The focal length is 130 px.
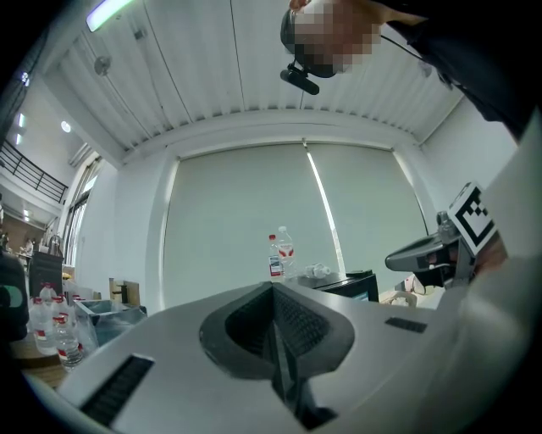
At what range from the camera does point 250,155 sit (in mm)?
1486

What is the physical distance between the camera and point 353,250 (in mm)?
1094

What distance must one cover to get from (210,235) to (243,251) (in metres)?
0.37

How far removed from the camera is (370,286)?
0.33 meters

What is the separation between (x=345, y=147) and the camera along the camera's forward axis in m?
1.54

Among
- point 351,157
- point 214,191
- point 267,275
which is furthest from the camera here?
point 351,157

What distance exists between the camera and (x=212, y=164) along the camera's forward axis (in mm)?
1459

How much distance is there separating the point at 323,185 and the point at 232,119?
4.510 ft

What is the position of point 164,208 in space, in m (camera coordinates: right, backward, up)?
(-1.172, -1.218, 0.139)

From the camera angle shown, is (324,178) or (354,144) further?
(354,144)

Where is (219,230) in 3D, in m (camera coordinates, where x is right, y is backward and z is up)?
(-0.467, -1.187, -0.103)

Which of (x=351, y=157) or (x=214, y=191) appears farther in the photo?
(x=351, y=157)

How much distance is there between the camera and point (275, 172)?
1.39 metres

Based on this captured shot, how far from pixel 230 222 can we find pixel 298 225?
651mm

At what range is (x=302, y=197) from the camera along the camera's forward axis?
1.28 m

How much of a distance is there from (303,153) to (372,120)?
1433 mm

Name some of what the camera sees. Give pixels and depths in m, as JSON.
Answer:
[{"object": "fridge", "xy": [360, 284], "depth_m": 0.332}]

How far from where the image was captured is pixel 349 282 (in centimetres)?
34.1
